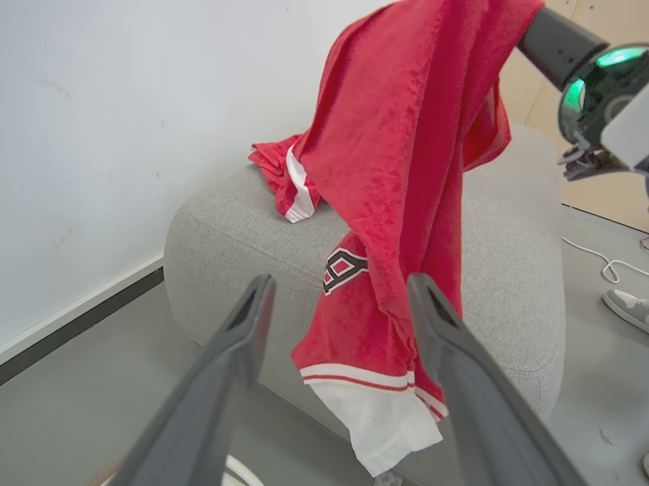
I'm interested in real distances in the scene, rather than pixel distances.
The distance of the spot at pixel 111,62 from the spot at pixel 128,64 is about 0.028 meters.
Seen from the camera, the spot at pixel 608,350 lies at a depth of 0.898 meters.
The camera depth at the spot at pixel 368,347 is 0.223 meters.
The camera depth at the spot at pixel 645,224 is 1.412 meters.
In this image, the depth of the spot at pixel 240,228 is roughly 0.441 meters.
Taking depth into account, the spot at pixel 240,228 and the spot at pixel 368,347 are 0.275 meters apart.
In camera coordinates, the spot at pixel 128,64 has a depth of 0.550 meters.
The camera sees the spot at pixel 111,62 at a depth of 0.528 meters.
